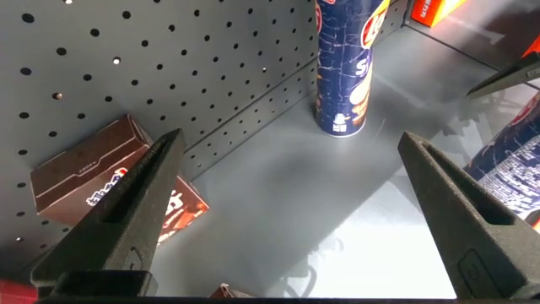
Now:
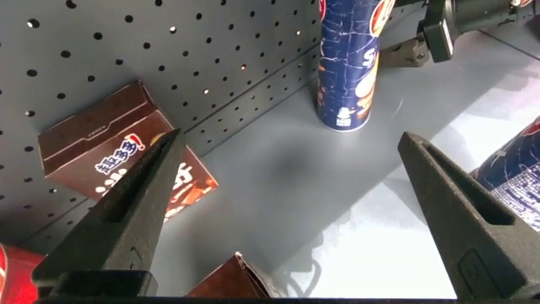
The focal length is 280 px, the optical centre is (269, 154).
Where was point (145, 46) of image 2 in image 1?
[133, 82]
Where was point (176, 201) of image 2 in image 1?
[168, 226]
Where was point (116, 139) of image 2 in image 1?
[107, 174]
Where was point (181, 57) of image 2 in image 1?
[169, 90]
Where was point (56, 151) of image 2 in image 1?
[49, 188]
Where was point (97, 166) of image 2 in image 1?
[88, 200]
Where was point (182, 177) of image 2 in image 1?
[173, 204]
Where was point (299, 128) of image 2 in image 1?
[286, 149]
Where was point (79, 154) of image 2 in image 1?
[71, 190]
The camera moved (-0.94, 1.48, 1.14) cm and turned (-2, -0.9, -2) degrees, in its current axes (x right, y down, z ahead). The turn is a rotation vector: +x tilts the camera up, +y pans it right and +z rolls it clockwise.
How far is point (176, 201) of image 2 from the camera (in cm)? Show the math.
In image 1: (168, 226)
Lens distortion: small
Without the rotation = (168, 226) rotated by (2, 0.9, 2) degrees = (171, 212)
Disparity in y = 212 − 201 = 11 px
Pixels from centre = 212 − 154 = 58 px
Depth = (focal length × move down − pixels from centre × move ahead) ÷ disparity = (280 × 1.48 − 58 × 1.14) ÷ 11 = (414.4 − 66.12) ÷ 11 = 348.28 ÷ 11 = 31.7 cm
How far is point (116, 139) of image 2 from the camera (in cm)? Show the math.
In image 1: (107, 174)
Lens distortion: small
Without the rotation = (107, 174) rotated by (2, 0.9, 2) degrees = (113, 159)
Disparity in y = 159 − 139 = 20 px
Pixels from centre = 159 − 154 = 5 px
Depth = (focal length × move down − pixels from centre × move ahead) ÷ disparity = (280 × 1.48 − 5 × 1.14) ÷ 20 = (414.4 − 5.7) ÷ 20 = 408.7 ÷ 20 = 20.4 cm
